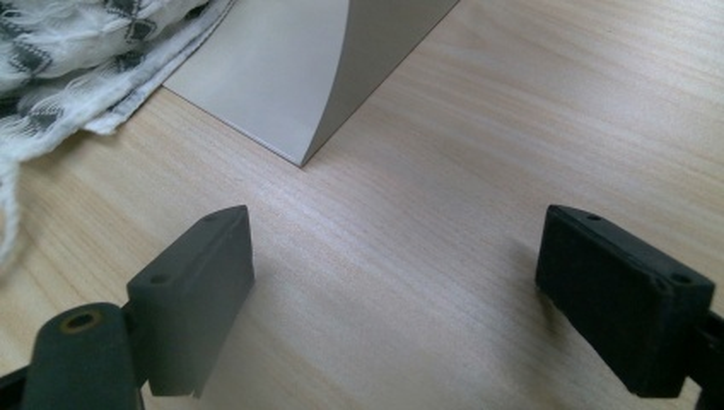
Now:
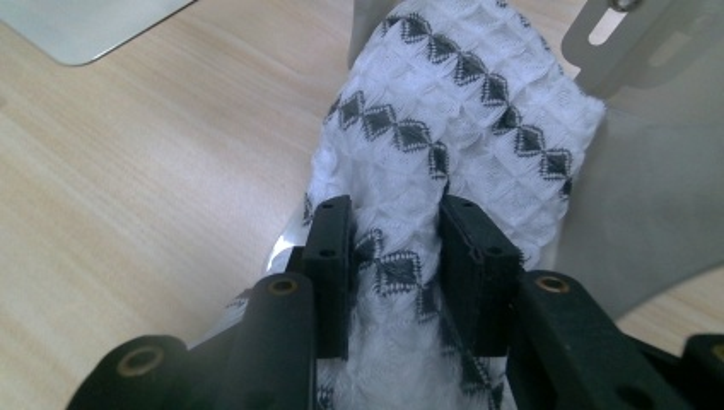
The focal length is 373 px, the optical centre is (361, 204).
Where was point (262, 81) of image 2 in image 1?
out of view
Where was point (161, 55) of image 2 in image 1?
out of view
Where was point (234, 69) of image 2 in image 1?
out of view
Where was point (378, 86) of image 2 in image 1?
out of view
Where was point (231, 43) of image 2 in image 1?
out of view
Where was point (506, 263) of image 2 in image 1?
on the gripper
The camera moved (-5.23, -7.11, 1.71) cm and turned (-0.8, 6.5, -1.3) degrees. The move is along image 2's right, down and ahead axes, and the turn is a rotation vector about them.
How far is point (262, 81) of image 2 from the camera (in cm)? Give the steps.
In image 1: out of view, so can't triangulate
Estimated depth ≈ 15.2 cm
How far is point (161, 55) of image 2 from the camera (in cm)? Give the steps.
In image 1: out of view, so can't triangulate
Estimated depth ≈ 15.3 cm
